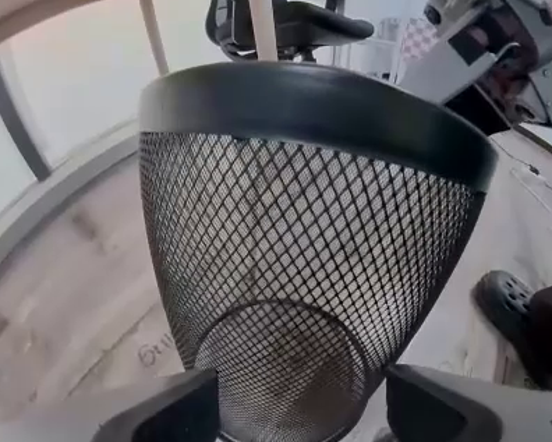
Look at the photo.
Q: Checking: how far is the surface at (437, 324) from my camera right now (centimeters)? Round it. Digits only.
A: 27
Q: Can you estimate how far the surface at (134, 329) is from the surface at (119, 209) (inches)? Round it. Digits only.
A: 17
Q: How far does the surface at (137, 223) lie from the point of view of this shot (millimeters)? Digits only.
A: 534
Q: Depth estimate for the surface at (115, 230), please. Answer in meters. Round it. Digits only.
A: 0.53
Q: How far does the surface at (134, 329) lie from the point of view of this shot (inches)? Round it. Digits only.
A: 13
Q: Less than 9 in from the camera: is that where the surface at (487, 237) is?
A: nope
